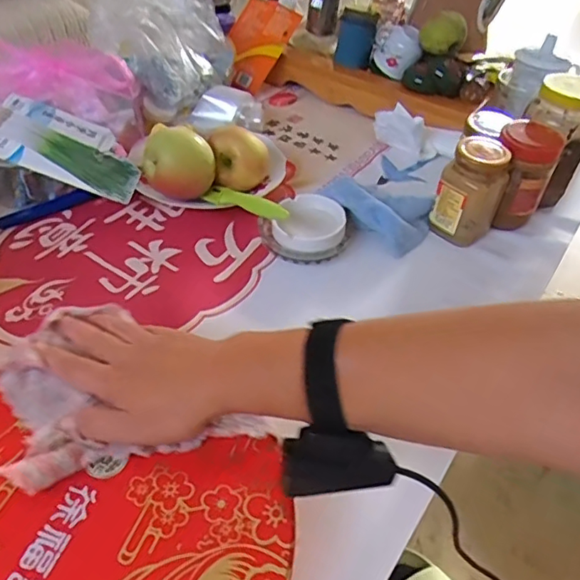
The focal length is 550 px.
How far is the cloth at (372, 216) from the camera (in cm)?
66.5
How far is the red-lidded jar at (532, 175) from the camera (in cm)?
66.6
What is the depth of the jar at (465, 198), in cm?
63.9
